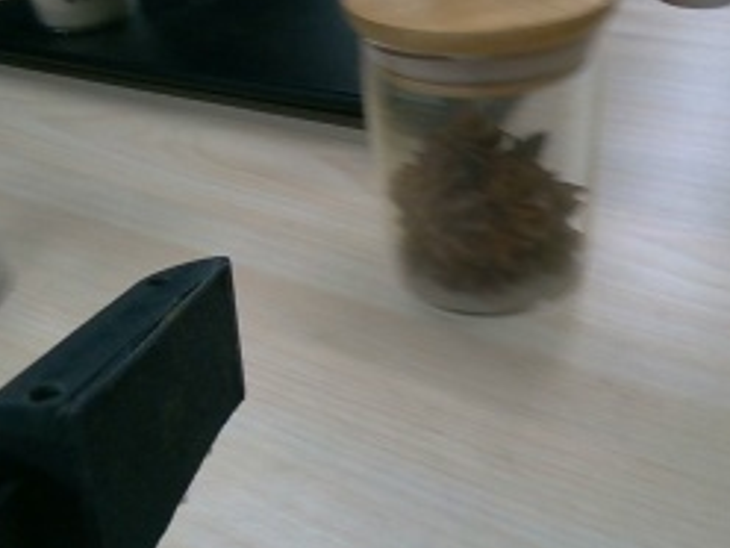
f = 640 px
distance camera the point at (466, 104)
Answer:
~5.7 inches
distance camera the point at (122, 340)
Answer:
~2.9 inches
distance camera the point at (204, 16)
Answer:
~15.9 inches
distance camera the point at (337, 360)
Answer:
~7.2 inches
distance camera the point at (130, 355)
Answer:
~2.8 inches
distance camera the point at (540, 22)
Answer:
~5.1 inches
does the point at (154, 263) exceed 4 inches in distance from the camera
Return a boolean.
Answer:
True
